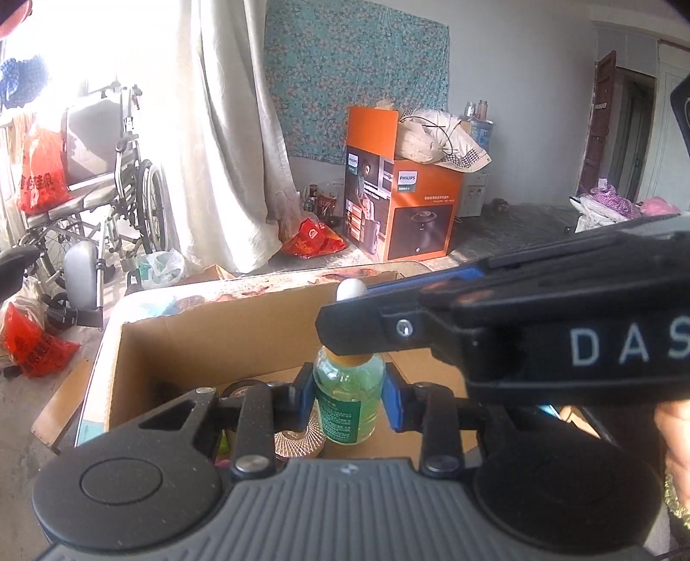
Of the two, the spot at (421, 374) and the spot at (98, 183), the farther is the spot at (98, 183).
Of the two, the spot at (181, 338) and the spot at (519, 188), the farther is the spot at (519, 188).
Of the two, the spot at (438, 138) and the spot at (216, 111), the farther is the spot at (438, 138).
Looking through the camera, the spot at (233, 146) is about 106.3 cm away.
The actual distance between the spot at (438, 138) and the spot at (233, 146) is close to 93.5 cm.
